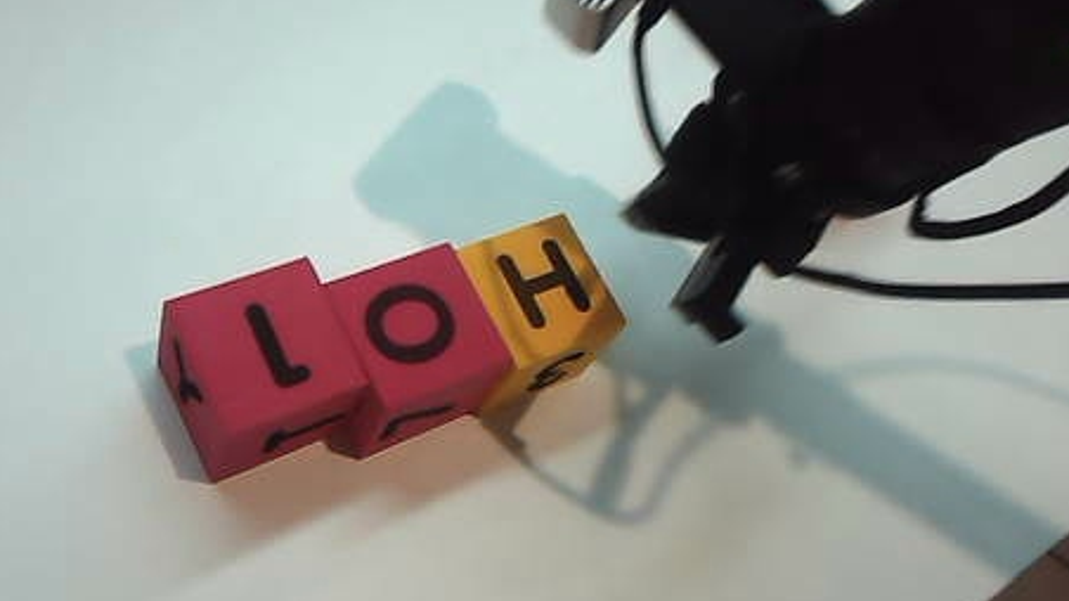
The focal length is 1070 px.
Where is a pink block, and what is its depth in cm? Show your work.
Location: (258, 365)
Opposite edges: (176, 400), (340, 325)
Span in pixels = √((340 - 176)² + (400 - 325)²) = 180 px
Real span ≈ 5.9 cm
Depth = focal length · real span / span in pixels = 1070 · 5.9 / 180 = 35.1 cm
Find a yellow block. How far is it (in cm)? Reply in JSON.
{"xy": [542, 289], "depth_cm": 36.9}
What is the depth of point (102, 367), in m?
0.378
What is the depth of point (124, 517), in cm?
35.8
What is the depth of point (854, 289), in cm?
49.4
